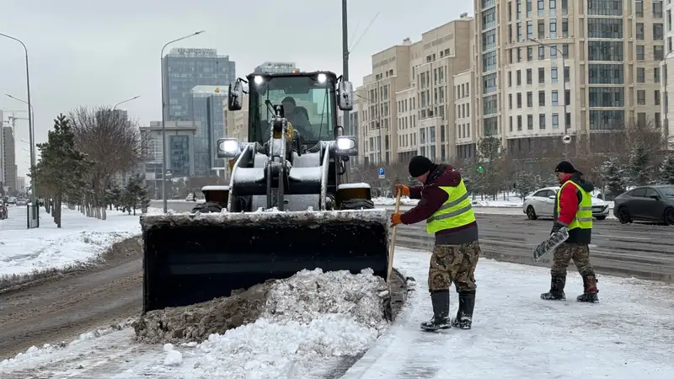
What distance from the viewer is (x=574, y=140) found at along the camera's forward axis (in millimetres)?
67438

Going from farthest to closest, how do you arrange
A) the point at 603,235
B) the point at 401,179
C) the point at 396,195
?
the point at 401,179 → the point at 603,235 → the point at 396,195

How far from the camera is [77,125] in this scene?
42.5 metres

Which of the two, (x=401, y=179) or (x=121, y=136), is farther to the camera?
(x=401, y=179)

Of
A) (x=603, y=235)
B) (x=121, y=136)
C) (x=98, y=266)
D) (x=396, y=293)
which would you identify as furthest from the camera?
(x=121, y=136)

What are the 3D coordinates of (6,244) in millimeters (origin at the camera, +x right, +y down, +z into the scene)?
(-8779, 1465, 19609)

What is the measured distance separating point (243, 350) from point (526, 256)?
10330 millimetres

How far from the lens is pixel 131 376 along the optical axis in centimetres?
582

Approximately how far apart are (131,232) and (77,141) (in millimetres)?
14330

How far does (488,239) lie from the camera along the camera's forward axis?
66.9ft

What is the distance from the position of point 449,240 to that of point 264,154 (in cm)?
389

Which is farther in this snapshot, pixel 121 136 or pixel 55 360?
pixel 121 136

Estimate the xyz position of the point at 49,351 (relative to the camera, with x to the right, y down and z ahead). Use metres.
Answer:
(-2.78, 1.56, 7.12)

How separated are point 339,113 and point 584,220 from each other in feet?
13.5

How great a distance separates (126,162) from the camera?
44031 mm

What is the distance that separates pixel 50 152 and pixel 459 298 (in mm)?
30049

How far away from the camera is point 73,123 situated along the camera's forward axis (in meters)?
42.5

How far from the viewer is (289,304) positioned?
7121mm

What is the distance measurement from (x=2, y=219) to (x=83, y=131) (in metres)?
10.0

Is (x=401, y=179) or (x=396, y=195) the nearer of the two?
(x=396, y=195)

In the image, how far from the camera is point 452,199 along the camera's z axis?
755 centimetres

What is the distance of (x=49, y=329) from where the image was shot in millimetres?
8664

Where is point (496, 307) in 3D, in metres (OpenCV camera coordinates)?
(1.89, 1.40, 8.75)
